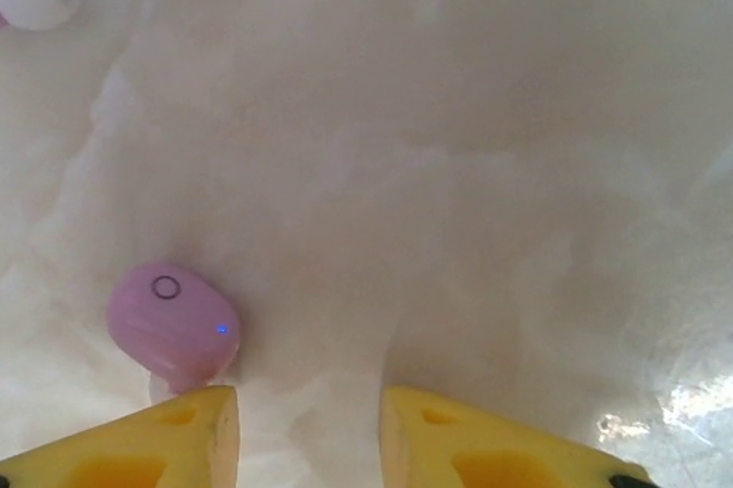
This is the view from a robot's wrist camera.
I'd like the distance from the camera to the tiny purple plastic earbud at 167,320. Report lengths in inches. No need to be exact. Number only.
4
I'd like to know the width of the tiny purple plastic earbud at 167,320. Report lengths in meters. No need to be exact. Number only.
0.02
